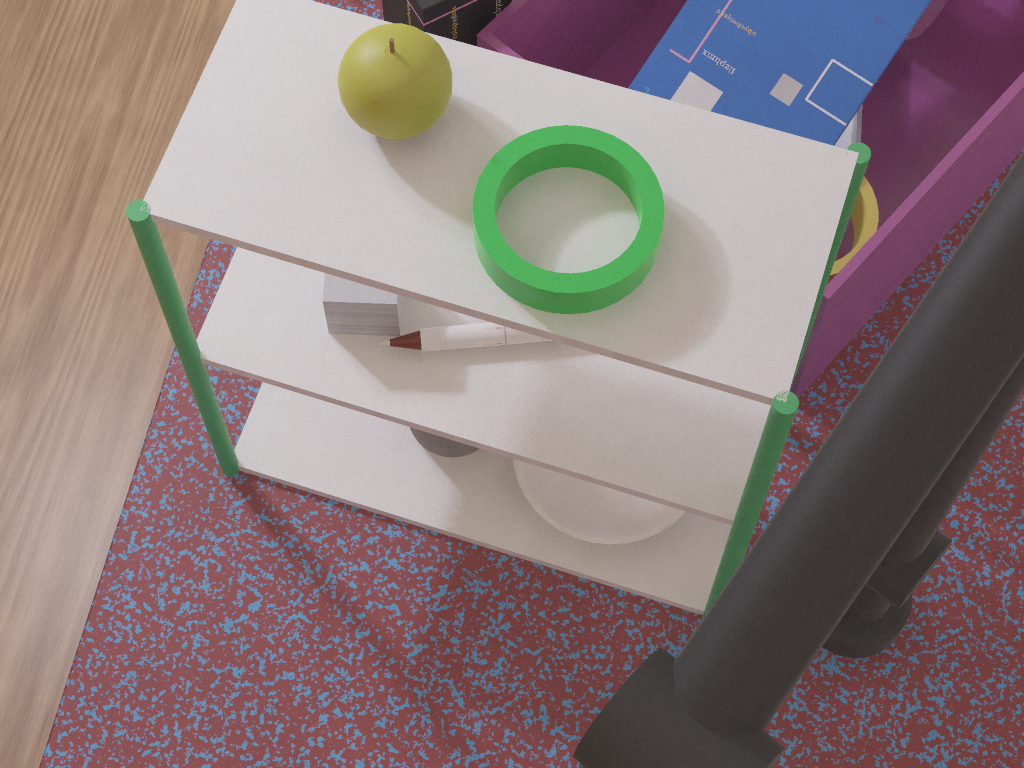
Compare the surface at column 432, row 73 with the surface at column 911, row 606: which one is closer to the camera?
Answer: the surface at column 432, row 73
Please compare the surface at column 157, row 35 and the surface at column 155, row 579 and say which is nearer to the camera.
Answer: the surface at column 155, row 579
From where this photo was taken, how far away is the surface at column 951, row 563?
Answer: 131 cm
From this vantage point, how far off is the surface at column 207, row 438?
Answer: 134 cm
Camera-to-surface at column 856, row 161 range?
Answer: 101 cm
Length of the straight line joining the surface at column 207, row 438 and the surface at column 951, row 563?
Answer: 53 cm
